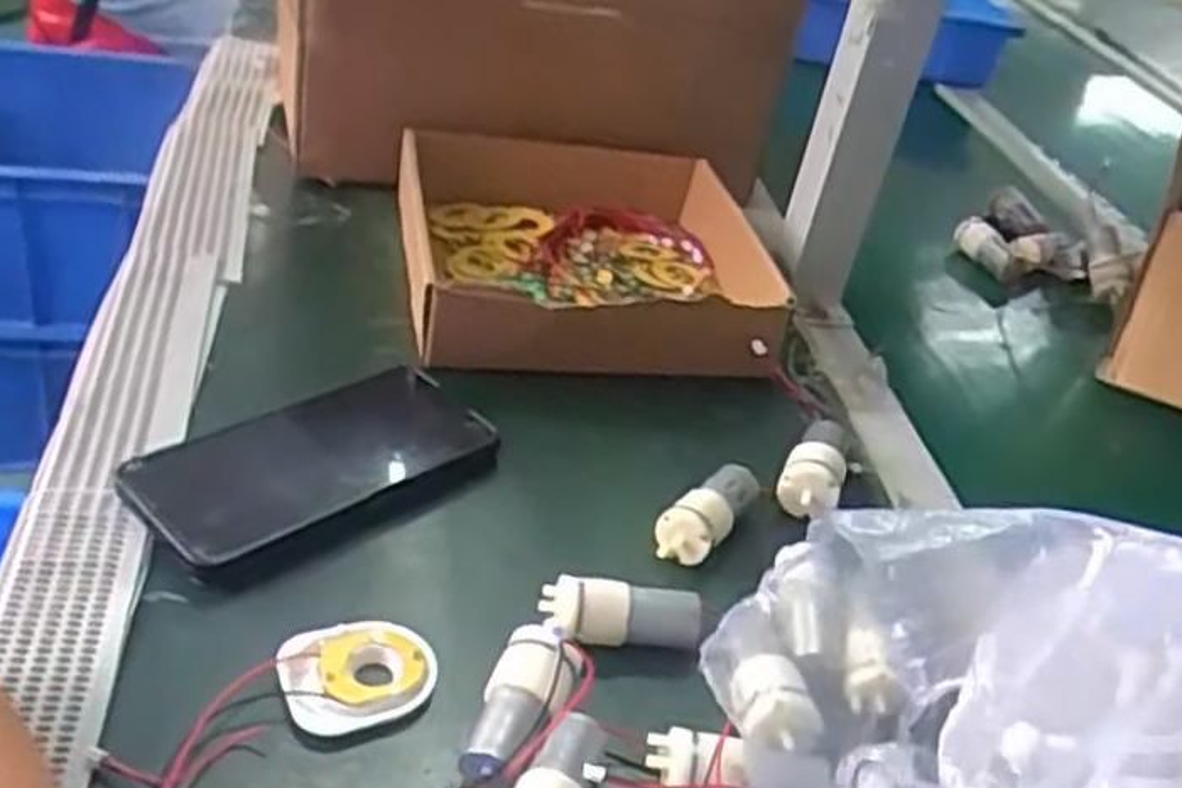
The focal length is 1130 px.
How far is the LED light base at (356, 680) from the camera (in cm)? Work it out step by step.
Opposite edges: (276, 677), (437, 677)
Physical span across the line of sight: about 6.3 cm
Apparent span = 437 - 276 = 161 px
Depth = focal length * physical span / apparent span = 1130 * 6.3 / 161 = 44.2 cm
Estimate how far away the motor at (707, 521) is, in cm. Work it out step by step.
Opposite edges: (749, 469), (660, 559)
Physical span across the line of sight: about 6.0 cm
Apparent span = sqrt((749 - 660)^2 + (559 - 469)^2) = 127 px
Depth = focal length * physical span / apparent span = 1130 * 6.0 / 127 = 53.4 cm
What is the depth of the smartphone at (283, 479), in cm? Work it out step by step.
Opposite edges: (147, 526), (475, 411)
Physical span across the line of sight: about 16.1 cm
Apparent span = sqrt((475 - 147)^2 + (526 - 411)^2) = 348 px
Depth = focal length * physical span / apparent span = 1130 * 16.1 / 348 = 52.3 cm
